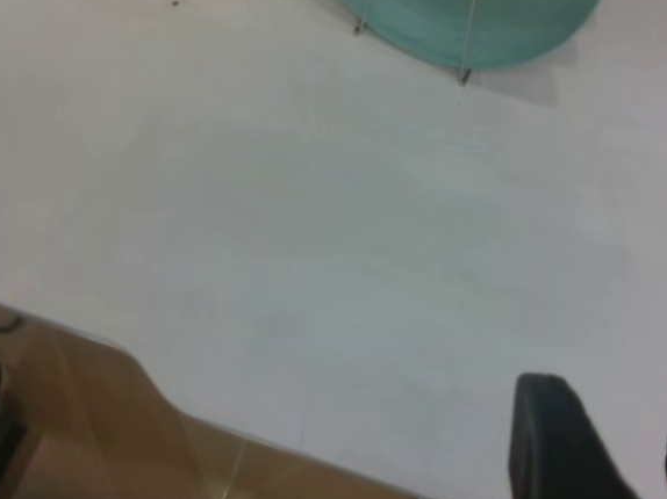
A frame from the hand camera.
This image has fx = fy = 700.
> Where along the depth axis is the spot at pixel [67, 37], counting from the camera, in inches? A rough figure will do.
About 20in from the camera.
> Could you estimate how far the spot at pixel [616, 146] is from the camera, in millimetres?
I'd say 483mm.
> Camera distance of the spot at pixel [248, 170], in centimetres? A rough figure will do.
46cm.
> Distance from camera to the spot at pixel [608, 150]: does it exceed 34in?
no
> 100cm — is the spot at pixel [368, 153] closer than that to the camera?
yes
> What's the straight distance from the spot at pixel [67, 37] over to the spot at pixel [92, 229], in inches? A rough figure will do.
Roughly 6in in a straight line.
